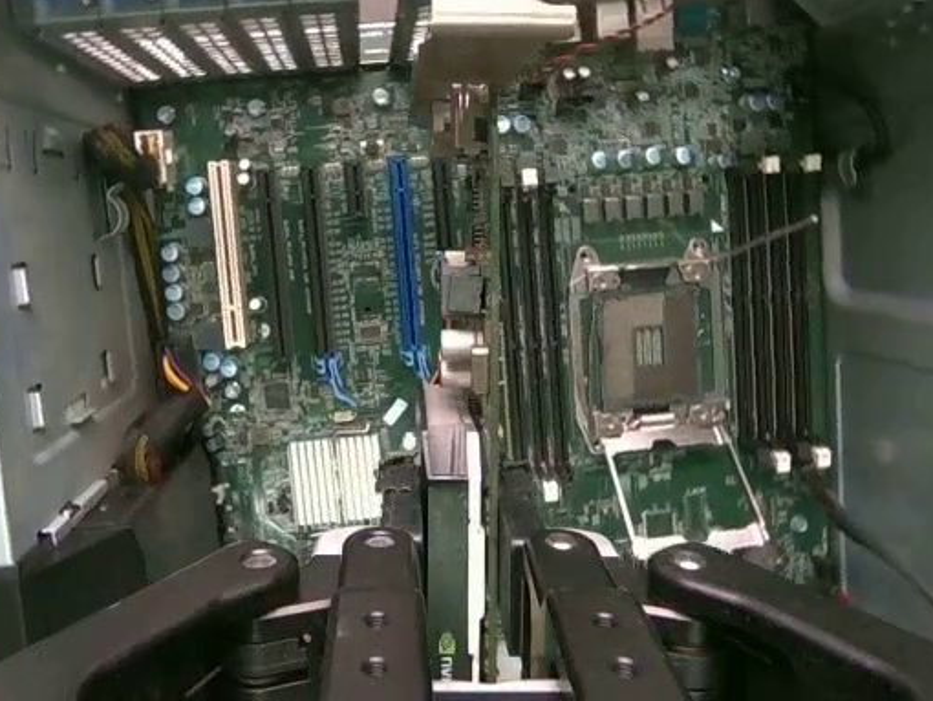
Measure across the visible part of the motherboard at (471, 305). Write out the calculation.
Physical span ~ 31.8 cm
Edges: (168, 322), (818, 286)
Span in the image = sqrt((818 - 168)**2 + (322 - 286)**2) = 651 px
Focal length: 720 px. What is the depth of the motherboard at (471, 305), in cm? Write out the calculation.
Depth = focal length * physical span / span in the image = 720 * 31.8 / 651 = 35.2 cm
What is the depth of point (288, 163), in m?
0.338
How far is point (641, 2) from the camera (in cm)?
31.3
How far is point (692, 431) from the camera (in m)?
0.346
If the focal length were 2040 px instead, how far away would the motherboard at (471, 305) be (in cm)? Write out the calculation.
Depth = focal length * physical span / span in the image = 2040 * 31.8 / 651 = 99.6 cm
